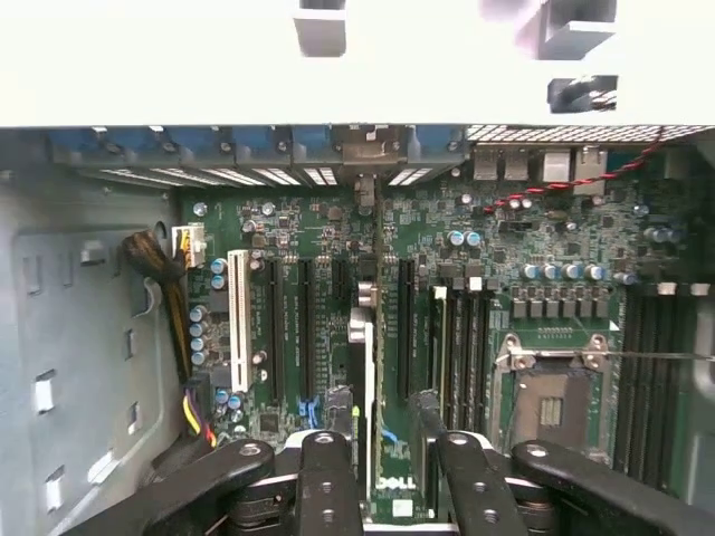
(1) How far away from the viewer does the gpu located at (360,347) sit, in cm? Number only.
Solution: 20.0
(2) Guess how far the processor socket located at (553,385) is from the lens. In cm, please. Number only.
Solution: 28.0
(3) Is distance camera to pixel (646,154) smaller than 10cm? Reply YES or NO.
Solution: NO.
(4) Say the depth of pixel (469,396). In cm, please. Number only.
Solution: 27.9
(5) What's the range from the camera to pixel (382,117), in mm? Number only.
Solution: 117
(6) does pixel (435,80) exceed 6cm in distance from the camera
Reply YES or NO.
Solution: YES.
